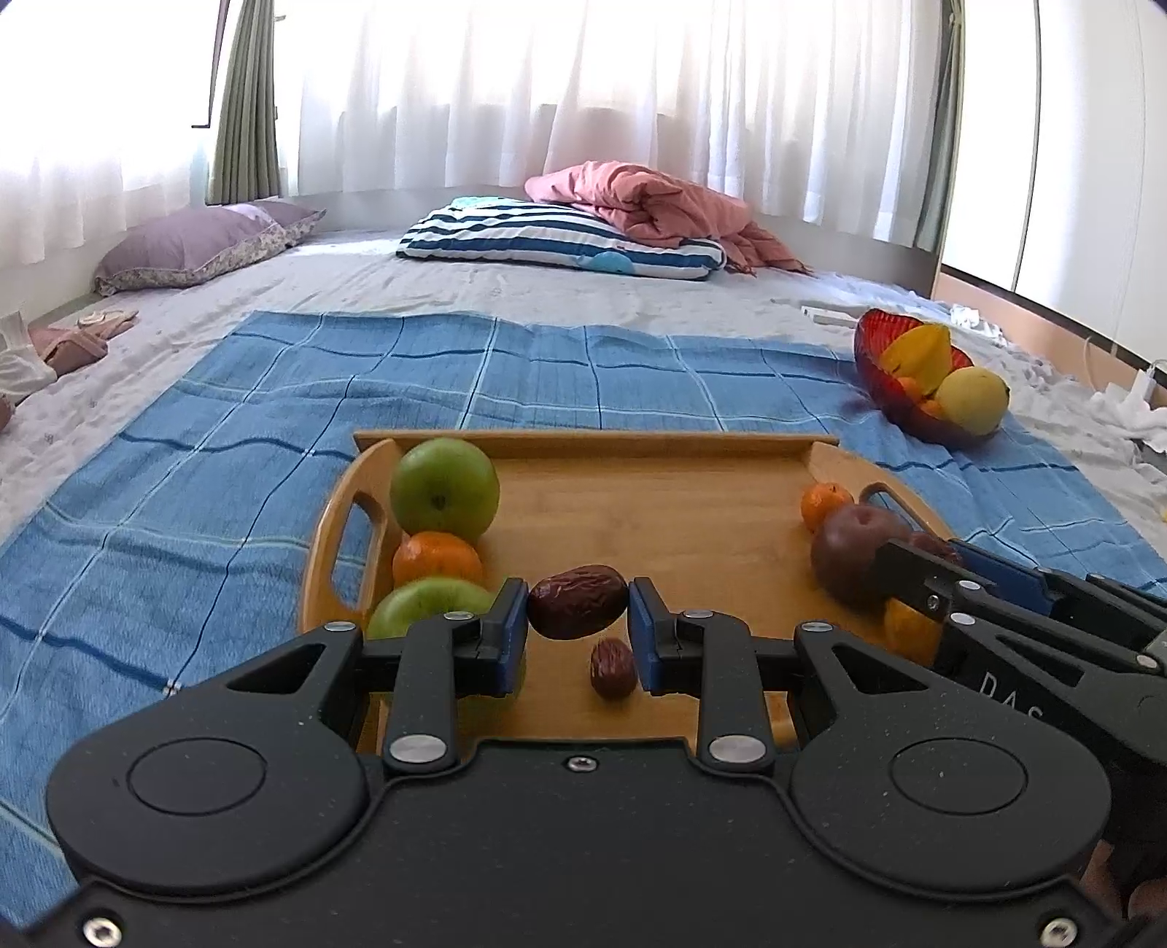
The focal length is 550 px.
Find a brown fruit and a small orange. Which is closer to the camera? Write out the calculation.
Brown fruit: pixel (573, 604), depth ≈ 14.4 cm
Small orange: pixel (423, 554), depth ≈ 23.2 cm
Compare the depths: 14.4 < 23.2
Closer: brown fruit
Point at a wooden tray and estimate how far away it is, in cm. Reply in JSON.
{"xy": [699, 515], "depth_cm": 33.8}
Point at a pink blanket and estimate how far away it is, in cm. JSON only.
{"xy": [658, 208], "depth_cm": 106.4}
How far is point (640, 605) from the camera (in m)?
0.122
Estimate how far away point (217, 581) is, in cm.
24.3
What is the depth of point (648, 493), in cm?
35.4
